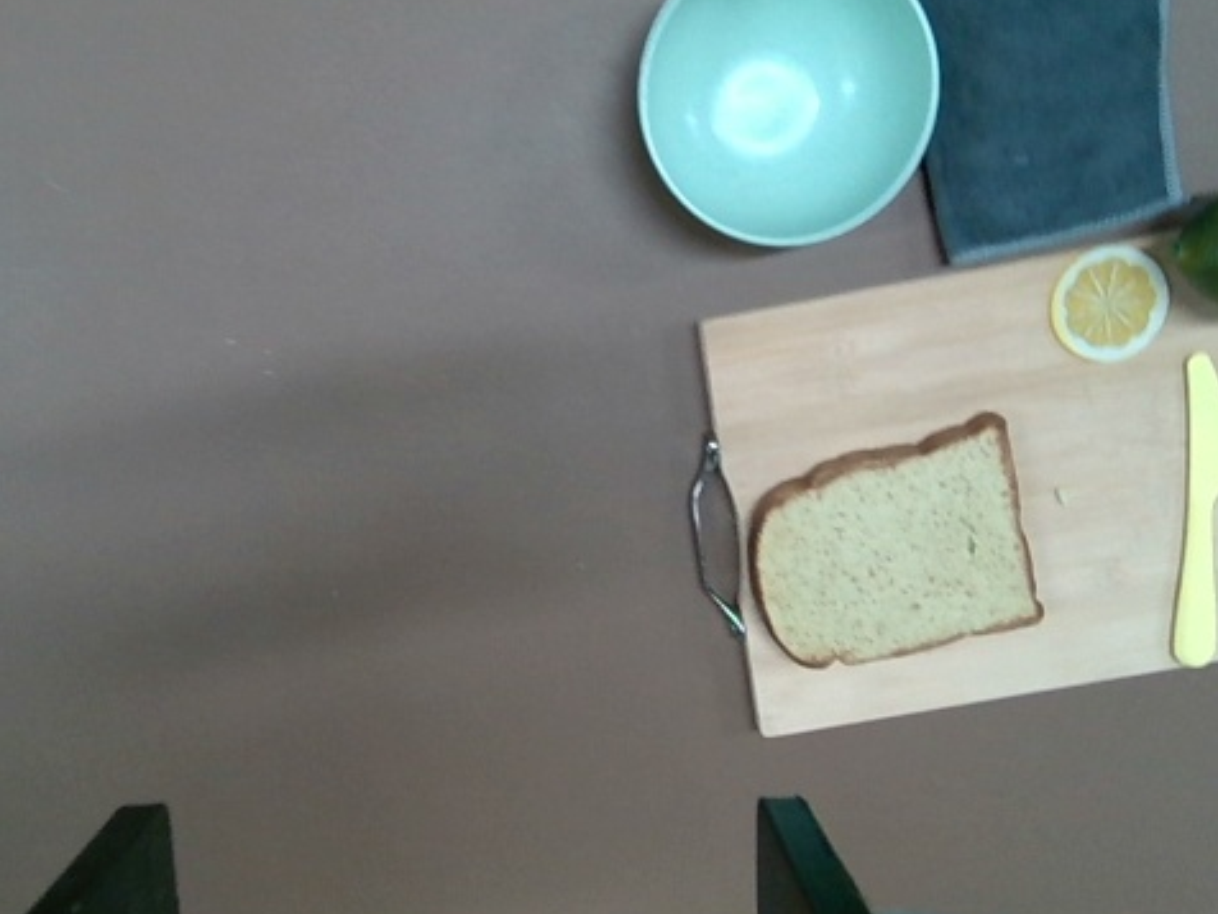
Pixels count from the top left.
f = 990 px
Is the bread more than 3 in wide, edge to edge?

Yes

Depth reading at the bread? (in inches) A rough figure will do.

21

